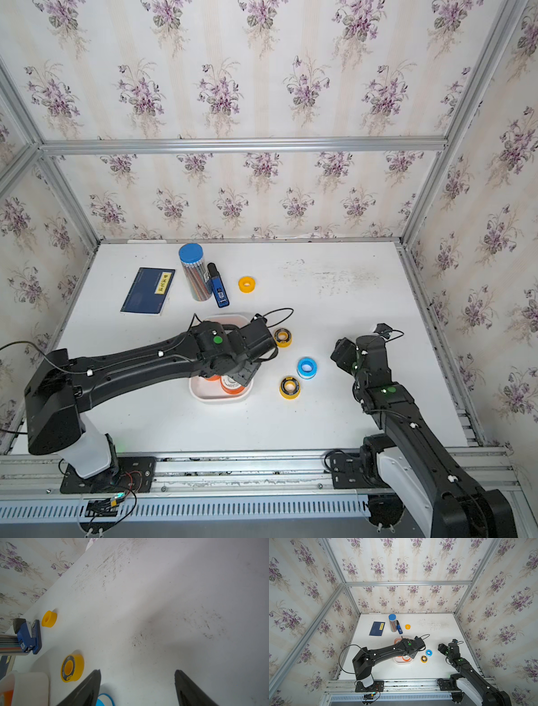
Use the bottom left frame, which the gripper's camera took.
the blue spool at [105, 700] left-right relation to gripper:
left
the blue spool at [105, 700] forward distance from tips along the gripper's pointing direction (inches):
0.9
